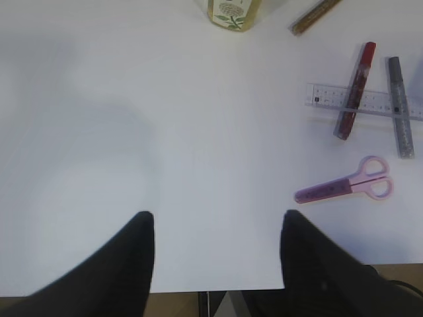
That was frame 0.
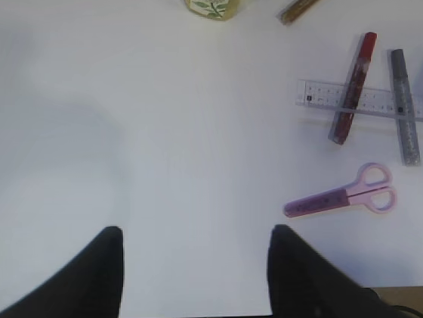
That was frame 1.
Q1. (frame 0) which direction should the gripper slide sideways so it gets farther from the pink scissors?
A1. left

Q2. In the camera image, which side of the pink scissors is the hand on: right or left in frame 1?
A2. left

